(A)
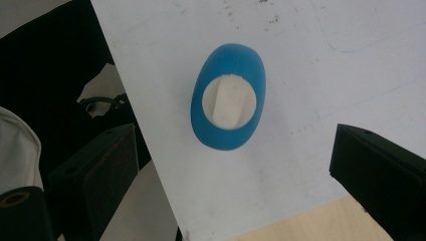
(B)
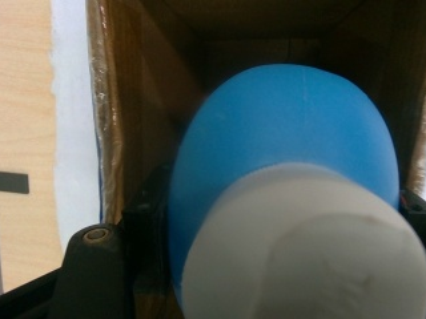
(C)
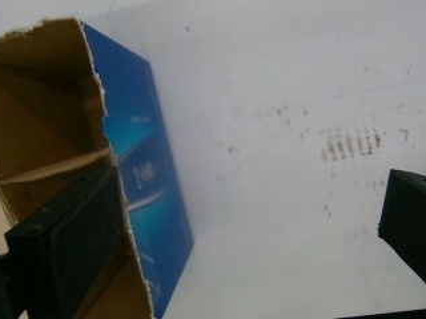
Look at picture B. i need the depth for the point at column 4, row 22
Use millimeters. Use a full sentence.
Looking through the camera, the point at column 4, row 22 is about 280 mm away.
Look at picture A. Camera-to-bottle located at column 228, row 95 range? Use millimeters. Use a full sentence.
The camera is separated from the bottle located at column 228, row 95 by 137 mm.
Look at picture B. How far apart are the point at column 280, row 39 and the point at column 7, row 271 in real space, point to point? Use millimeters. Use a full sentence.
Measured point to point, the point at column 280, row 39 and the point at column 7, row 271 are 375 mm apart.
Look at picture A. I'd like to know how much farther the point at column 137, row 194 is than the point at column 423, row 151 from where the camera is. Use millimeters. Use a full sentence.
Relative to the point at column 423, row 151, the point at column 137, row 194 is further back by 726 mm.
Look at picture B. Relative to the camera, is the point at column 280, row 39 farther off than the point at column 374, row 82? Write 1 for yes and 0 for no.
1
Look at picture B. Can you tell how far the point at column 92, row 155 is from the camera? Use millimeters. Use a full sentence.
The point at column 92, row 155 has a depth from the camera of 277 mm.
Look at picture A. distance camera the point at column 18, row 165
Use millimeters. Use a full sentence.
Relative to the camera, the point at column 18, row 165 sits at a depth of 367 mm.
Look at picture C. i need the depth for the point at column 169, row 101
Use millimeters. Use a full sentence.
The distance between the lens and the point at column 169, row 101 is 366 mm.
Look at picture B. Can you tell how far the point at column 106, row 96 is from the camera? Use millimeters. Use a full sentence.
The distance from the camera to the point at column 106, row 96 is 91 mm.
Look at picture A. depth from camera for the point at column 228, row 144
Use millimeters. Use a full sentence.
The point at column 228, row 144 is at a depth of 157 mm.
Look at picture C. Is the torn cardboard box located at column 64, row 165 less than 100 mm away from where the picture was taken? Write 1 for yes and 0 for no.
0
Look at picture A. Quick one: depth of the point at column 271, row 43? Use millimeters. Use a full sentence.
The range from the camera to the point at column 271, row 43 is 315 mm.
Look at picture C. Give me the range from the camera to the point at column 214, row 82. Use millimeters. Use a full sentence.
From the lens, the point at column 214, row 82 is about 356 mm away.
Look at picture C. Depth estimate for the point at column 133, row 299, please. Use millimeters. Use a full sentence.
The depth of the point at column 133, row 299 is 288 mm.
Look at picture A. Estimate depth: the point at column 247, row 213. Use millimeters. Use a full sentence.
The distance between the lens and the point at column 247, row 213 is 324 mm.
